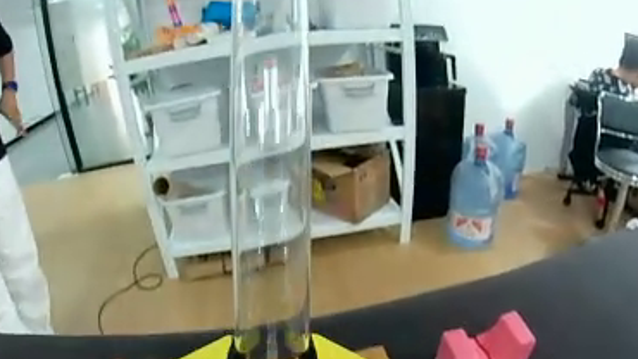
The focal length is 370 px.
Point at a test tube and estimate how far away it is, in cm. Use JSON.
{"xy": [273, 107], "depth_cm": 8.9}
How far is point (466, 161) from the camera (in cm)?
154.4
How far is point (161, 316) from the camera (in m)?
1.497
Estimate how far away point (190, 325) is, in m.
1.442
